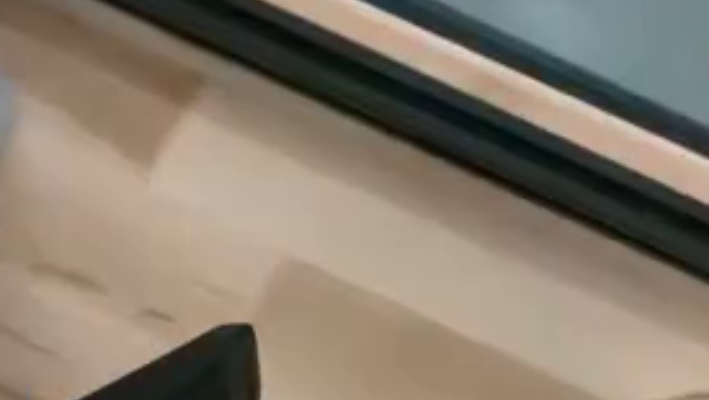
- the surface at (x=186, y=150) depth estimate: 30.1 cm
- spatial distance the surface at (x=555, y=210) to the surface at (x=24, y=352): 18.1 cm
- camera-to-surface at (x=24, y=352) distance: 28.6 cm
